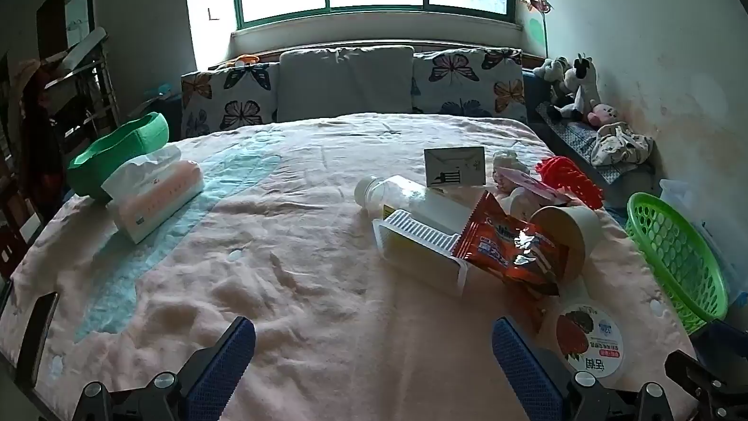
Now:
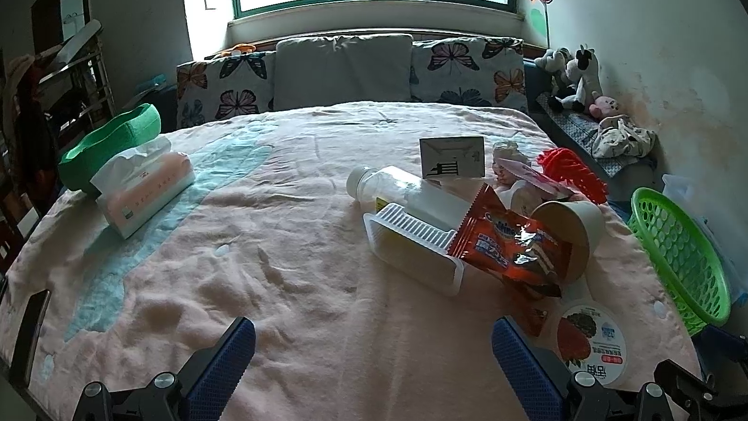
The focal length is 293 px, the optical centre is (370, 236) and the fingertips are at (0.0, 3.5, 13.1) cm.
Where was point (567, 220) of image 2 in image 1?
[564, 224]
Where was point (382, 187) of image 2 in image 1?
[388, 195]
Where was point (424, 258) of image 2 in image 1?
[430, 261]
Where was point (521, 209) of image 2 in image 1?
[520, 214]
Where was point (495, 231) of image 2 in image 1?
[496, 235]
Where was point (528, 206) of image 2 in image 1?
[527, 211]
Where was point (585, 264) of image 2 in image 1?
[581, 266]
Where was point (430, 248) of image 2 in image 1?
[436, 250]
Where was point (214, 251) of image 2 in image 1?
[227, 256]
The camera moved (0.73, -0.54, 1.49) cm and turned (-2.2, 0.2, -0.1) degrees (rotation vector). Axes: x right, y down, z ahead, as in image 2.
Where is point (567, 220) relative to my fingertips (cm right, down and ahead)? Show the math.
In image 1: (564, 224)
Lens distortion: too large to triangulate
Depth by eye ≈ 20.8 cm
Right of the camera ≈ 16.8 cm
Down from the camera ≈ -1.4 cm
Offset = (right, down, depth) - fingertips = (16.8, -1.4, 20.8) - (0.0, 3.5, 13.1) = (16.8, -4.9, 7.7) cm
Would closing now pinch that exact spot? no
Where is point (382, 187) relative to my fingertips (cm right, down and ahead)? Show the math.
In image 1: (388, 195)
Lens distortion: small
Without the rotation = (388, 195) rotated by (2.2, -0.2, 0.1) degrees = (387, 184)
Shift in x = 387 - 382 = 5 px, too small to triangulate
Depth by eye ≈ 28.9 cm
Right of the camera = (x - centre x) * depth / focal length = (382 - 370) * 28.9 / 293 = 1.2 cm
Down from the camera = (y - centre y) * depth / focal length = (187 - 236) * 28.9 / 293 = -4.8 cm
Offset = (right, down, depth) - fingertips = (1.2, -4.8, 28.9) - (0.0, 3.5, 13.1) = (1.2, -8.3, 15.8) cm
Would closing now pinch that exact spot? no
